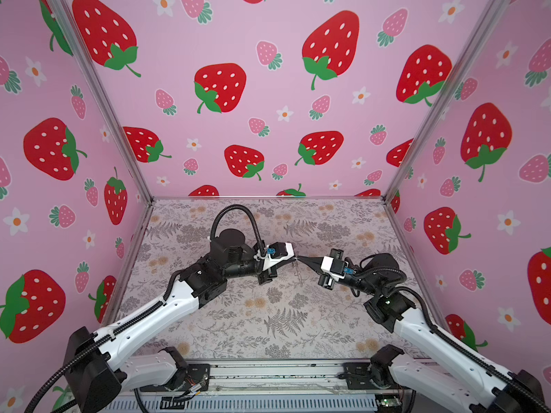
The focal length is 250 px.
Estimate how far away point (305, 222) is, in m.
1.14
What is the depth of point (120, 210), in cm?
103.7
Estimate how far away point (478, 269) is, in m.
0.77
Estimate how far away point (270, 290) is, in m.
0.94
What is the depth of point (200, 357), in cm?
79.7
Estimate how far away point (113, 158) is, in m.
1.03
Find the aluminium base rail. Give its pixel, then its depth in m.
(300, 386), 0.746 m
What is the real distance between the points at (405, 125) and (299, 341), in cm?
91.5
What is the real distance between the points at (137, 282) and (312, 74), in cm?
98.3
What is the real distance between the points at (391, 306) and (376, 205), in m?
0.76
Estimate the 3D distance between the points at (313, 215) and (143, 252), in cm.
76.2
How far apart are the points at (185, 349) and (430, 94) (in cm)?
122.1
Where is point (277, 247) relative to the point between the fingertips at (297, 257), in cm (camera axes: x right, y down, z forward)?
-6.2, -3.8, -11.5
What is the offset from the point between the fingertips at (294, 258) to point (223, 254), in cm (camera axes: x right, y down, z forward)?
-16.8, -3.0, -14.3
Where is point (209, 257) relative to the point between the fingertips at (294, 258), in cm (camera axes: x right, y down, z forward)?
-20.4, -1.8, -10.2
